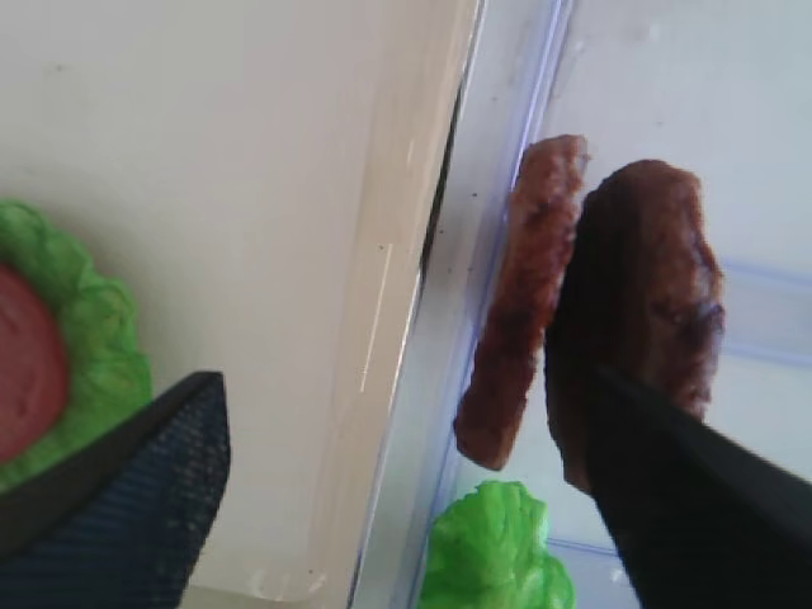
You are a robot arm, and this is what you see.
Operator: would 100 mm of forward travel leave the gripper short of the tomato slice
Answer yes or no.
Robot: no
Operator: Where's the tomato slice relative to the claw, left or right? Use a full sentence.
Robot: The tomato slice lies to the gripper's left.
